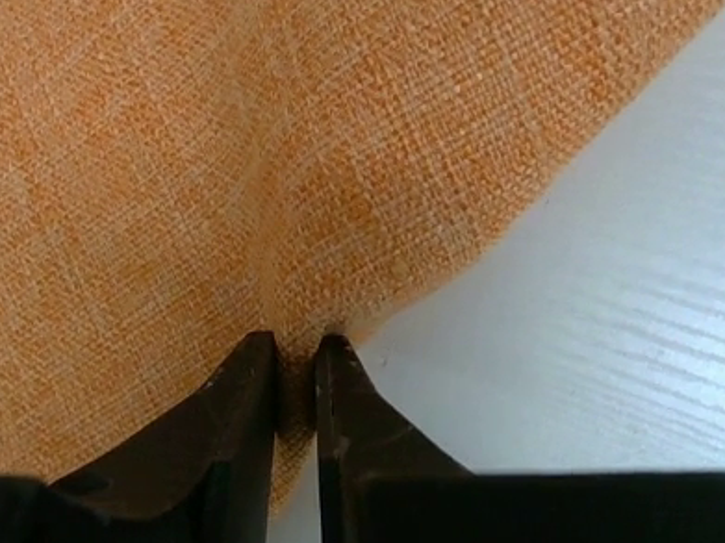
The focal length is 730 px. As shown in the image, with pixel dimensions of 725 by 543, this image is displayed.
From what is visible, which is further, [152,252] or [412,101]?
[152,252]

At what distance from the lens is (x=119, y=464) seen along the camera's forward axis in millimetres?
78

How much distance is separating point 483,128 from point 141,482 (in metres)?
0.090

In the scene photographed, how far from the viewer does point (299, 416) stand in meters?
0.144

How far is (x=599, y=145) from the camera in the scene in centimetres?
15.6

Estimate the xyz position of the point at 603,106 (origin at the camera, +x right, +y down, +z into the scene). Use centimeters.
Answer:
(4.4, -3.1, 13.5)

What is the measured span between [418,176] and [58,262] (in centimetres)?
9.4

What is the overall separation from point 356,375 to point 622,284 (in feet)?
0.223

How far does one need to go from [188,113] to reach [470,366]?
87 mm

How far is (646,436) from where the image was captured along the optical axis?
0.487ft

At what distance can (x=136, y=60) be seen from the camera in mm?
173

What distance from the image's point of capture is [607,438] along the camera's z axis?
150 mm

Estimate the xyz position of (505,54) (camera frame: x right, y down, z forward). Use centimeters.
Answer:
(2.6, -4.0, 13.4)

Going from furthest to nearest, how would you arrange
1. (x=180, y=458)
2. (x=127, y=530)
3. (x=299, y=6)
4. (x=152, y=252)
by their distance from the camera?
1. (x=152, y=252)
2. (x=299, y=6)
3. (x=180, y=458)
4. (x=127, y=530)

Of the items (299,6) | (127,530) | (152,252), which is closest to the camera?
(127,530)

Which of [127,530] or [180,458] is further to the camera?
[180,458]

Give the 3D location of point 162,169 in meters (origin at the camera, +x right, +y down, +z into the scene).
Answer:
(-0.047, -0.024, 0.170)

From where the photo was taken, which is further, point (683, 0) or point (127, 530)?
point (683, 0)

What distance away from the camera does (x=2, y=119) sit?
18.0cm

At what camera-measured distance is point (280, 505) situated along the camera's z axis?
161 mm

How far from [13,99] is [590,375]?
0.503ft

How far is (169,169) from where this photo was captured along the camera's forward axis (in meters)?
0.169

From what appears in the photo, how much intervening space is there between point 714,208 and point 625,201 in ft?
0.057
